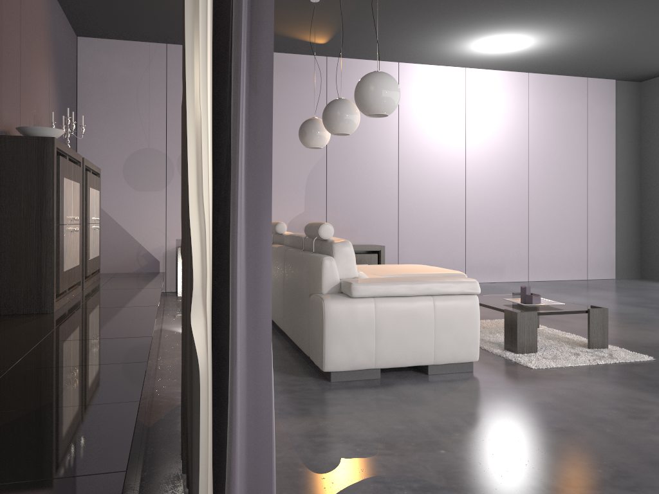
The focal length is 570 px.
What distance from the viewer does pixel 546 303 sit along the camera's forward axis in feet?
13.3

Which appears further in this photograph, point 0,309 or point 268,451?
point 0,309

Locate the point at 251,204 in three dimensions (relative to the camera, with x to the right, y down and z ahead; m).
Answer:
(-0.19, -0.04, 1.40)

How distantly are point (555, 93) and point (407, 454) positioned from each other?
7381mm

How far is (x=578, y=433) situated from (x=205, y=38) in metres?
2.16

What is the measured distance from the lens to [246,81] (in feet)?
4.60

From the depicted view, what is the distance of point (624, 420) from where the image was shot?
8.15 ft

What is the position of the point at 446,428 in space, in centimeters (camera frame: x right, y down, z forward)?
(49, 88, 239)

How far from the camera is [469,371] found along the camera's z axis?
3.27m

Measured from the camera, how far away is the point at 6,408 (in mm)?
1715

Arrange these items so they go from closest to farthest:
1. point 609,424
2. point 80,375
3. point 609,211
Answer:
point 80,375 → point 609,424 → point 609,211

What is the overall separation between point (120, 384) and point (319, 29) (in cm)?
517

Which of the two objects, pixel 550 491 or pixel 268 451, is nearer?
pixel 268 451

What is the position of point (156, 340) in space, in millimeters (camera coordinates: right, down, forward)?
(-1024, 722, 3377)

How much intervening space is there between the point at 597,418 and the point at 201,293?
224cm

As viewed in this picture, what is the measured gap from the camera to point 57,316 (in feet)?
11.0

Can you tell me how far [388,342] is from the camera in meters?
3.10

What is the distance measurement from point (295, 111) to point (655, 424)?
5660mm

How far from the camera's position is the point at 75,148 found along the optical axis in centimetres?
656

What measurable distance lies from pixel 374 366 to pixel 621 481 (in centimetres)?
140

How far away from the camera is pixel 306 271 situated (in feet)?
11.1

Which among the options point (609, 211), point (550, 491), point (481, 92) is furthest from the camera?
point (609, 211)

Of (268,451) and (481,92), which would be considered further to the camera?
(481,92)
